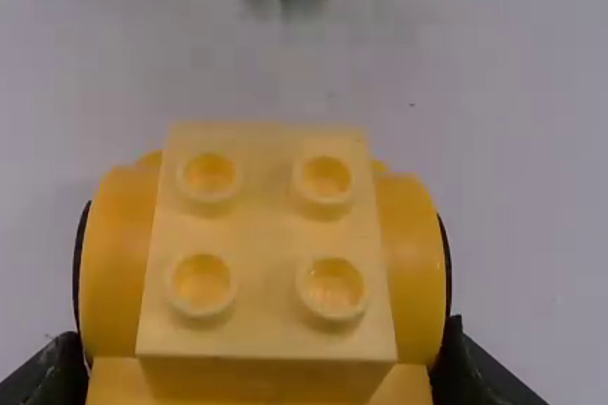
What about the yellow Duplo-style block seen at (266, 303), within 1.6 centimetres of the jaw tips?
No
